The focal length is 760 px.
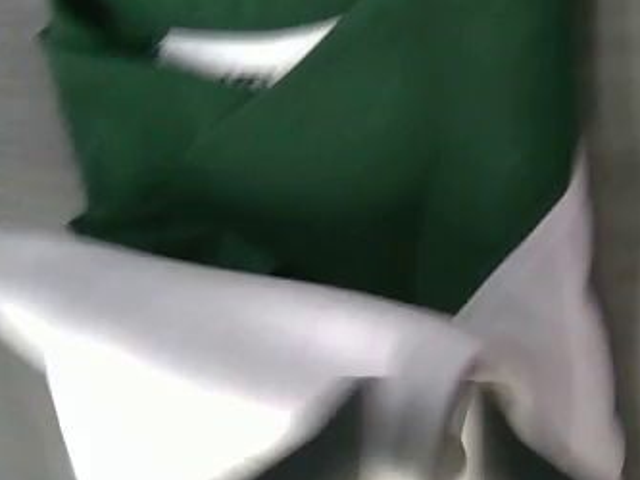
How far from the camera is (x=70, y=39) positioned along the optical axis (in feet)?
0.996

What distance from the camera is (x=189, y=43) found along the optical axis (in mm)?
278

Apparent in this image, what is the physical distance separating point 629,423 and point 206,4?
0.190 meters

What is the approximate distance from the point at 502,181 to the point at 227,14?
0.381ft

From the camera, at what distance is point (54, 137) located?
0.363 m

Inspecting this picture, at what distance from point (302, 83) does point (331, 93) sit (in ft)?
0.040

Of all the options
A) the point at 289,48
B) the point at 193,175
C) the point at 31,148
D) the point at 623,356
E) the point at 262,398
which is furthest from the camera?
the point at 31,148

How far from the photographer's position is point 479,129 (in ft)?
0.632

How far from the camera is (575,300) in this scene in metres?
0.189

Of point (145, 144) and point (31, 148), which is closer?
point (145, 144)

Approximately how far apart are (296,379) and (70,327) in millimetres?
83

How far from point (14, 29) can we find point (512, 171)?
0.257 meters

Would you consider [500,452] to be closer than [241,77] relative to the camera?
Yes

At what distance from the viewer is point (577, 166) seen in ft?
0.617

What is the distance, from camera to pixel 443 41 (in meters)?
0.193

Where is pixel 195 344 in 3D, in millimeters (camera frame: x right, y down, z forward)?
(-31, 27, 195)

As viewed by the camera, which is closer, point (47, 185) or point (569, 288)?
point (569, 288)

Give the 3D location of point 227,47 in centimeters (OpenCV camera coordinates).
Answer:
(-3.0, -6.4, 26.6)

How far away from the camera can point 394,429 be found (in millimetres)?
134

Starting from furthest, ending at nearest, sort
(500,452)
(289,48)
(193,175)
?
1. (193,175)
2. (289,48)
3. (500,452)

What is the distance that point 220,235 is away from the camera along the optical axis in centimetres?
28.1

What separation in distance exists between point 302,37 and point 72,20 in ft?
0.344

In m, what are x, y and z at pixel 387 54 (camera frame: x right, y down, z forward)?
(0.019, -0.051, 0.211)
